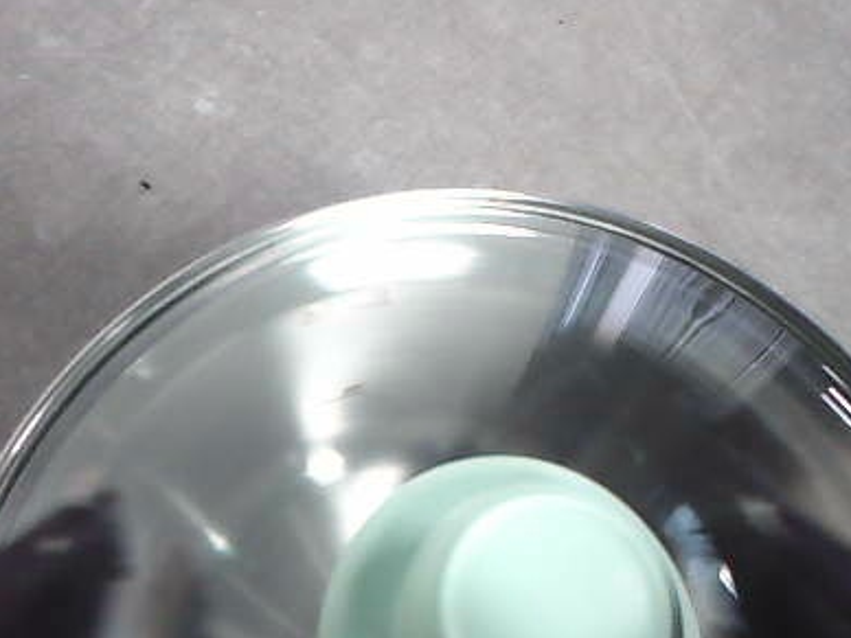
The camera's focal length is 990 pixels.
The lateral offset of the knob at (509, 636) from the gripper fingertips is one centimetre right.
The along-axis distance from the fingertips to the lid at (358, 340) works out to five centimetres.
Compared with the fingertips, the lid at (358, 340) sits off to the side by one centimetre left.
